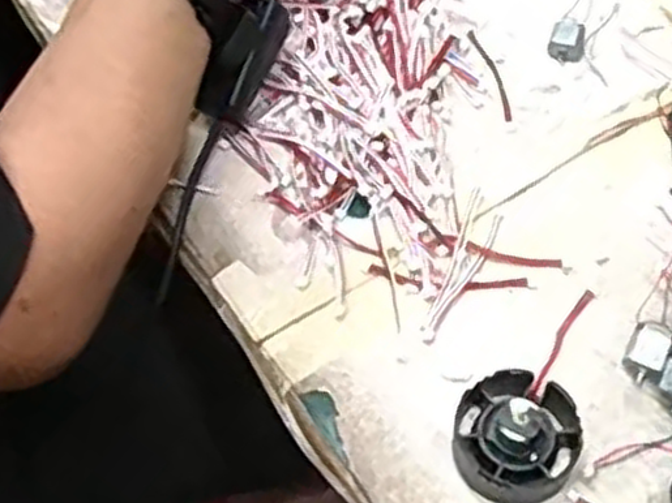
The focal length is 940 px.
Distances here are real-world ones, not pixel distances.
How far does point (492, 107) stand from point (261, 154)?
0.441 ft

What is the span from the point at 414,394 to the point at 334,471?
5.1 centimetres

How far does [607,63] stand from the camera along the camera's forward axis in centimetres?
55.0

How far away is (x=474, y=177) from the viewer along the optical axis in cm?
50.6

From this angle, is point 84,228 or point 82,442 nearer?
point 84,228

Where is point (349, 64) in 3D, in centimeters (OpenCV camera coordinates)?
(0.8, -10.9, 54.5)

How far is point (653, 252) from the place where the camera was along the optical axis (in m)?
0.48

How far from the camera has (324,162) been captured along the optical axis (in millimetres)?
514

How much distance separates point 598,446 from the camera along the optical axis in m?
0.42

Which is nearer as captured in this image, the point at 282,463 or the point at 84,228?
the point at 84,228

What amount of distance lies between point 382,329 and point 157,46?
6.78 inches

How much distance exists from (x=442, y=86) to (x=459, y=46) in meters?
0.04

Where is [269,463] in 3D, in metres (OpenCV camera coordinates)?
(-0.047, 0.152, 0.683)

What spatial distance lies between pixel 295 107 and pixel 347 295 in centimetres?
12.6

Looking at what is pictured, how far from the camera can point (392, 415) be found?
431 millimetres

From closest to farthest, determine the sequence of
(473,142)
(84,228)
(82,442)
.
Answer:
(84,228) < (473,142) < (82,442)

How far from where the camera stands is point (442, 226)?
19.19 inches

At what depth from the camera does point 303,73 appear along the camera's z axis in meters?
0.55

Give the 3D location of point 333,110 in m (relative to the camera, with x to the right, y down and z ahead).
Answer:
(-0.001, -0.080, 0.530)

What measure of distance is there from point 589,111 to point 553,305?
13.4 centimetres

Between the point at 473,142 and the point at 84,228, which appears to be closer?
the point at 84,228

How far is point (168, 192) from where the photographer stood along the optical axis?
502mm

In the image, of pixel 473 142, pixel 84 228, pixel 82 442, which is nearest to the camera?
pixel 84 228
